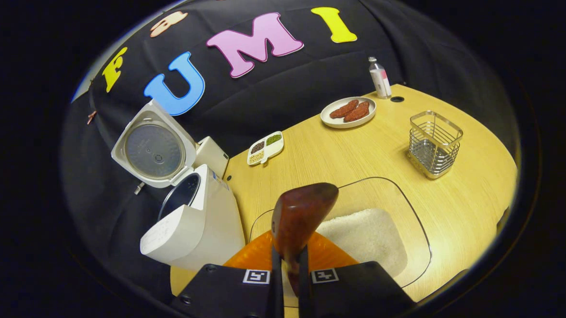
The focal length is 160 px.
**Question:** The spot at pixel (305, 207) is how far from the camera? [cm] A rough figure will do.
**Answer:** around 8 cm

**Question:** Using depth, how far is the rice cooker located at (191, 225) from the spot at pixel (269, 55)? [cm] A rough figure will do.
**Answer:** around 71 cm

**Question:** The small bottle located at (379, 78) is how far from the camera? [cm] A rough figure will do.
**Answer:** around 41 cm

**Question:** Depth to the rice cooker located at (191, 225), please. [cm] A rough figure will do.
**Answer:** around 17 cm

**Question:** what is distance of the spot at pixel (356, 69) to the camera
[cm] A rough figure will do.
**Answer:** around 58 cm

